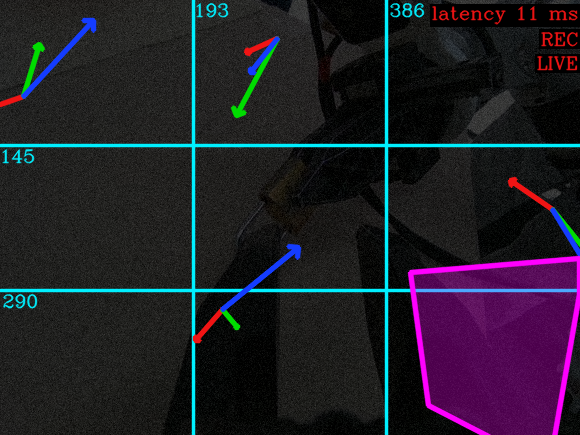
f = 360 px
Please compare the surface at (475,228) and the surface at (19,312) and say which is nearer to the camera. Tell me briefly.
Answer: Looks like the surface at (19,312).
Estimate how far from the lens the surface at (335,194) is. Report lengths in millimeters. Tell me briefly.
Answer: It's about 139mm away.
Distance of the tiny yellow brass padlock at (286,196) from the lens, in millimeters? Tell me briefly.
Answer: Looks like 133mm.
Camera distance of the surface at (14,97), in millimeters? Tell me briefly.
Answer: I'd estimate 248mm.
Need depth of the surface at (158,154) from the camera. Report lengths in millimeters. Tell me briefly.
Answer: Somewhere near 252mm.
